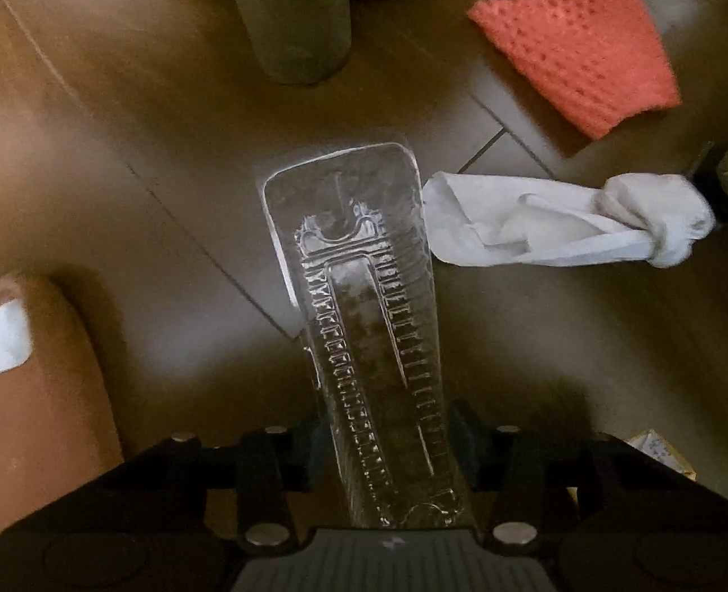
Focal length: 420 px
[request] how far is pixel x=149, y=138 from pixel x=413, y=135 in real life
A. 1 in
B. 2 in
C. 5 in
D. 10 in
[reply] C
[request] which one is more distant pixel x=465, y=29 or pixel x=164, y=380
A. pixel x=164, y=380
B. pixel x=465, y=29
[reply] A
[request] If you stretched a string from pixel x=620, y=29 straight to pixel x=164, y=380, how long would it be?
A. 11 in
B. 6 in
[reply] A
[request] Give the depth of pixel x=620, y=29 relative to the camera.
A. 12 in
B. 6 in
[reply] B
